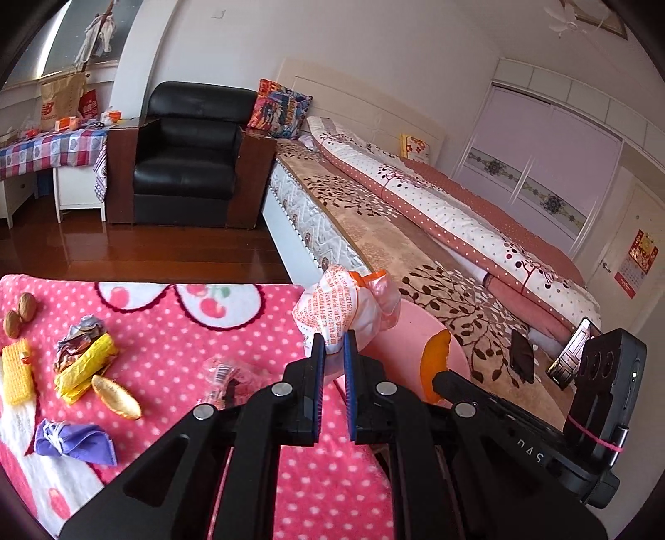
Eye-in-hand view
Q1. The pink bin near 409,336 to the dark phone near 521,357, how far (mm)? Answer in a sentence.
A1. A straight line from the pink bin near 409,336 to the dark phone near 521,357 would be 264 millimetres long.

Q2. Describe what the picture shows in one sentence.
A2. A black gripper holds a crumpled white and orange wrapper over a pink bin in a bedroom, beside a pink polka-dot surface with wrappers and scraps of food on it.

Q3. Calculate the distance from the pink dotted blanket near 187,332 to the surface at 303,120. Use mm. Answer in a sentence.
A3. From the pink dotted blanket near 187,332 to the surface at 303,120 it is 1713 millimetres.

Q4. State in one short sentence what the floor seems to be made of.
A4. The floor seems to be made of dark, glossy wood.

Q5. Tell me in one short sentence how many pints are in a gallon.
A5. There are 8 pints in a gallon.

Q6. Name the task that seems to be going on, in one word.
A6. Tidying

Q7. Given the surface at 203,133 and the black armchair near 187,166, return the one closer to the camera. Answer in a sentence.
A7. Between the surface at 203,133 and the black armchair near 187,166, the one that comes first in depth is the black armchair near 187,166.

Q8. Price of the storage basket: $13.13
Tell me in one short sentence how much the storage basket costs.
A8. The storage basket costs $13.13.

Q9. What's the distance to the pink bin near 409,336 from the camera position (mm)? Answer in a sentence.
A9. Measured from the camera, the pink bin near 409,336 is 431 millimetres away.

